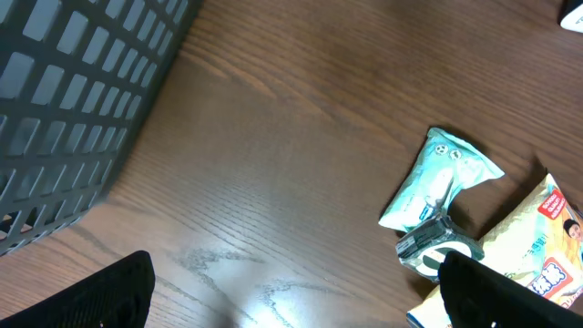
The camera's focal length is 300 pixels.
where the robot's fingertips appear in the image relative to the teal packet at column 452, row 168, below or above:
Below
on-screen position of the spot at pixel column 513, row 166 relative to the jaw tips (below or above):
Above
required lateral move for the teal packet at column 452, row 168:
Right
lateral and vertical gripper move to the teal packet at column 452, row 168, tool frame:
168mm right, 67mm down
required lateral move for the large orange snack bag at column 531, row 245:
Right
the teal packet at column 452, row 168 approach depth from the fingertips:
207mm
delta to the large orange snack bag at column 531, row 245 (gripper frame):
236mm right, 127mm down, 155mm forward
